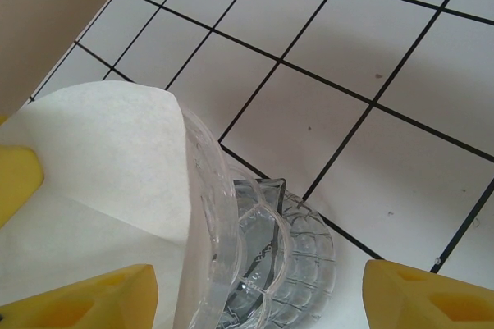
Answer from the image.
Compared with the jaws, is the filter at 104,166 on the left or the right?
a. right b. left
b. left
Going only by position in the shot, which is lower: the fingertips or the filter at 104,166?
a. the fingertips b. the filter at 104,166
a. the fingertips
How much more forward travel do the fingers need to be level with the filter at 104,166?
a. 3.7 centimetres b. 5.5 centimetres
a. 3.7 centimetres
